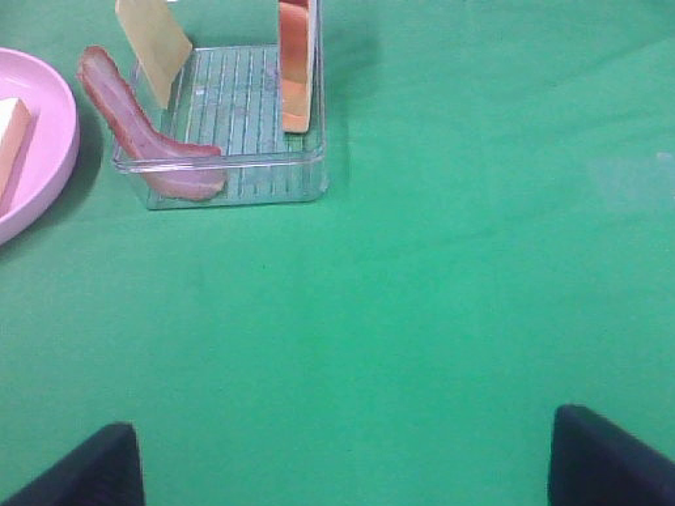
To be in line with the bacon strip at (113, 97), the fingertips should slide 5 inches left.
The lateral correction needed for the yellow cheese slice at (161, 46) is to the left.
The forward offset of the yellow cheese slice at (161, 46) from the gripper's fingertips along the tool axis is 16 inches.
